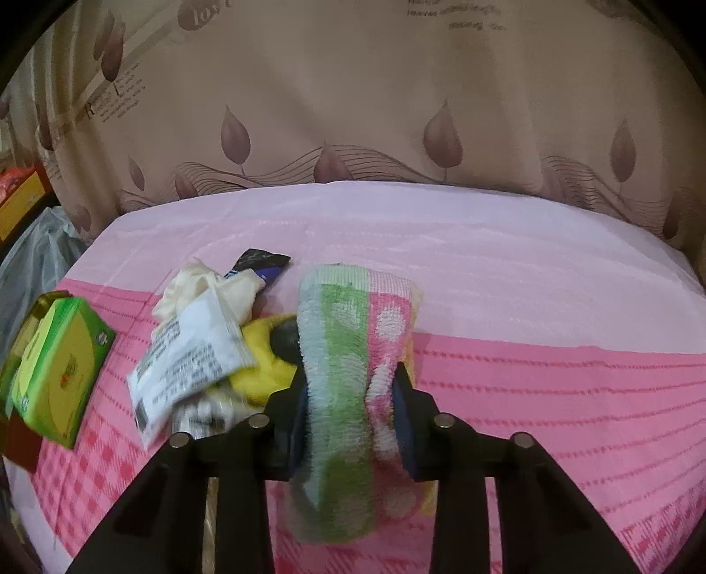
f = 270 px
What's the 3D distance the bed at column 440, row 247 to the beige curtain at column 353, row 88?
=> 18.7 cm
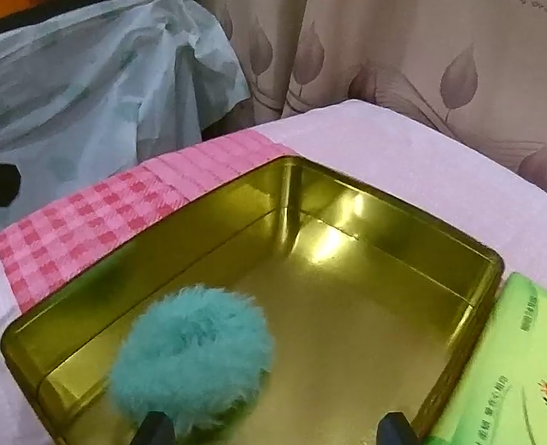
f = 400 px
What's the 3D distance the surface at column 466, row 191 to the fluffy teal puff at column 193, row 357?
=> 32.1 cm
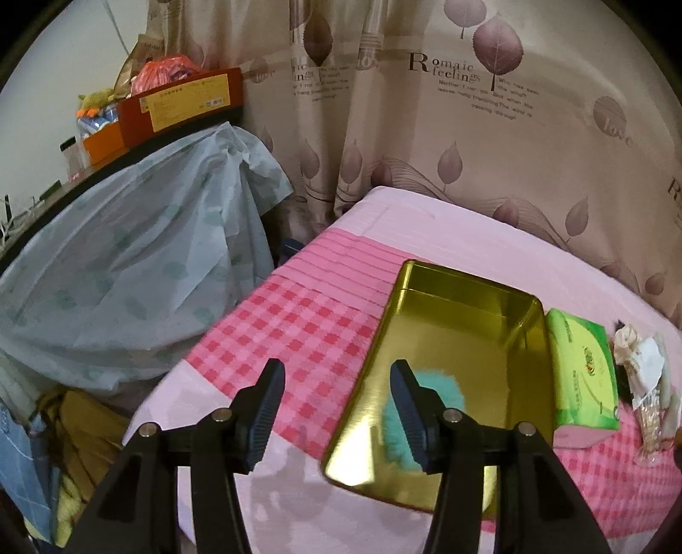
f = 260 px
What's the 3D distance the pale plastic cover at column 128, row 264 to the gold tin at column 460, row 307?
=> 67.7 cm
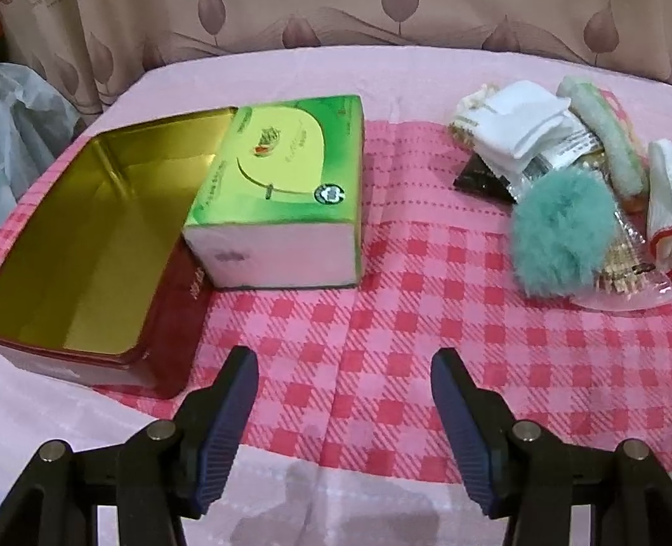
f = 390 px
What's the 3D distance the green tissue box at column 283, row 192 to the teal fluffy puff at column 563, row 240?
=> 15.6 cm
